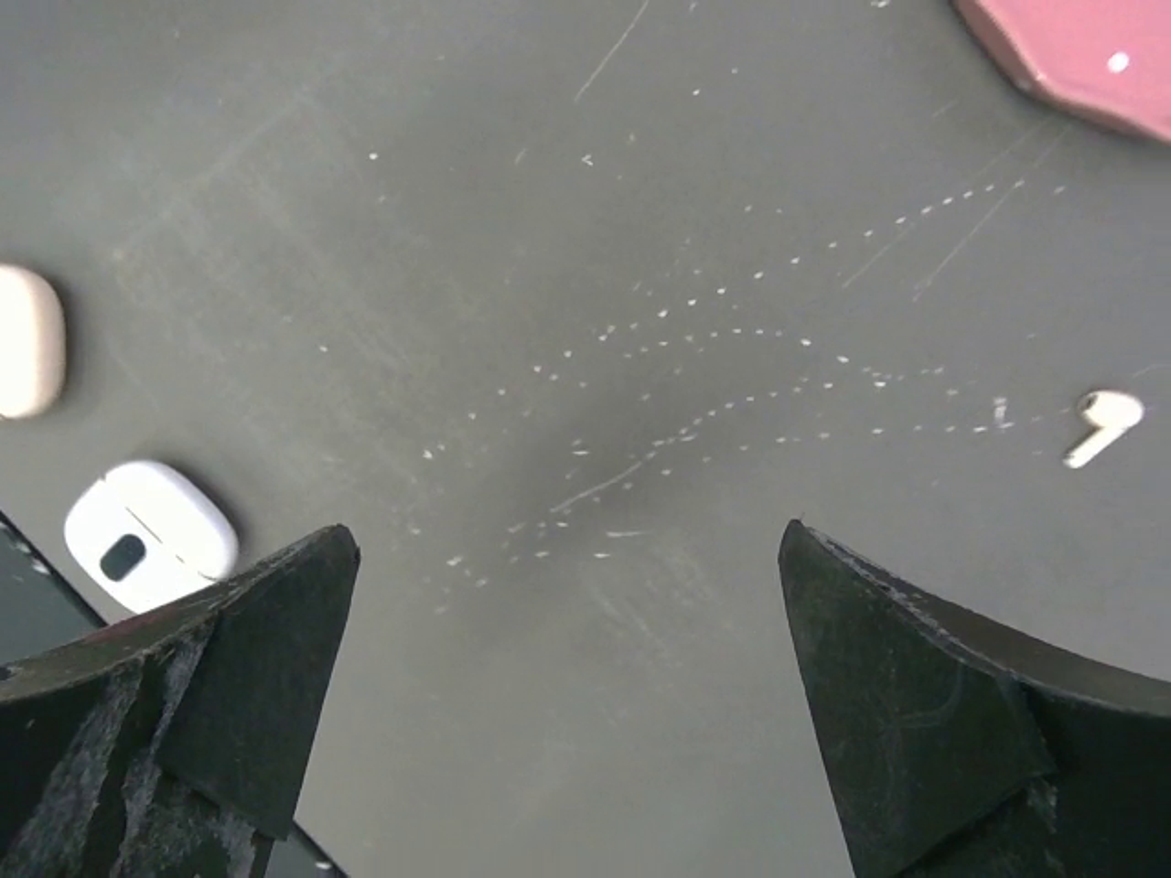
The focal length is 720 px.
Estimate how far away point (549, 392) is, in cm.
26.9
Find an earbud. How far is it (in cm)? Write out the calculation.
Location: (1111, 412)
Edges: (1079, 402), (1111, 443)
Size in pixels = √((1111 - 1079)² + (443 - 402)²) = 52 px
Real size ≈ 1.9 cm
Distance from the camera = focal length · real size / size in pixels = 720 · 1.9 / 52 = 26.3 cm
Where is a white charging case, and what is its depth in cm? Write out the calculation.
Location: (149, 538)
Edges: (102, 586), (198, 491)
Size in pixels = √((198 - 102)² + (586 - 491)²) = 135 px
Real size ≈ 4.5 cm
Distance from the camera = focal length · real size / size in pixels = 720 · 4.5 / 135 = 24.0 cm
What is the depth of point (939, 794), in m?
0.08
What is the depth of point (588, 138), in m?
0.26
